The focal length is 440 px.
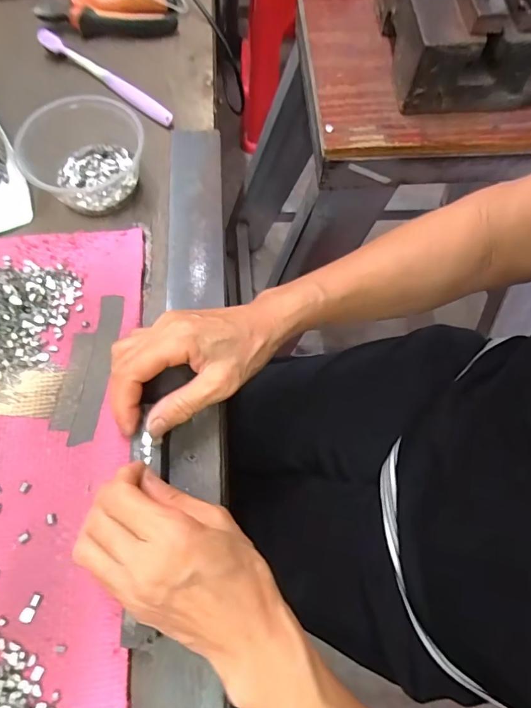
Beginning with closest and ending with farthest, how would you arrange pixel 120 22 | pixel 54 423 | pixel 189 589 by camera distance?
1. pixel 189 589
2. pixel 54 423
3. pixel 120 22

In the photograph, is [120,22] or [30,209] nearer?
[30,209]

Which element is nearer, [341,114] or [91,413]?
[91,413]

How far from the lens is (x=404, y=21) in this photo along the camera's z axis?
480mm

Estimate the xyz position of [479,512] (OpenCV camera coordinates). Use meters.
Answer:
(0.149, 0.110, 0.308)

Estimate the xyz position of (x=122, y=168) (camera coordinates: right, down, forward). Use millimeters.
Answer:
(-135, -174, 411)

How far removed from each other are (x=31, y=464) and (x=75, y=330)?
0.107 meters

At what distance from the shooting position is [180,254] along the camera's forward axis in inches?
15.18

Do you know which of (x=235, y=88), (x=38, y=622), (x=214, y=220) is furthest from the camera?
(x=235, y=88)

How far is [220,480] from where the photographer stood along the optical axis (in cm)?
32.8

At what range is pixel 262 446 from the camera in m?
0.494

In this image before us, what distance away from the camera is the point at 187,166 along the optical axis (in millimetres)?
419

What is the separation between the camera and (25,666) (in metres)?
0.269

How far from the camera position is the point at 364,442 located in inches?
18.82

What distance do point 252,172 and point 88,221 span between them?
22.76 inches

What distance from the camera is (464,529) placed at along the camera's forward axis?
0.316m

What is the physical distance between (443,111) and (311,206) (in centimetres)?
18.1

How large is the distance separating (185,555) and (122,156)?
0.359 m

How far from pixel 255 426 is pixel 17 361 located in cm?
24.8

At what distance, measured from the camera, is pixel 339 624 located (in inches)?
17.43

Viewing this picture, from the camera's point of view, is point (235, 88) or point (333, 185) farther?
point (235, 88)

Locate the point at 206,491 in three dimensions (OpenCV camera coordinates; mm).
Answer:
(-44, 102, 323)

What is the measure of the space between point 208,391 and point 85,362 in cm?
11.8
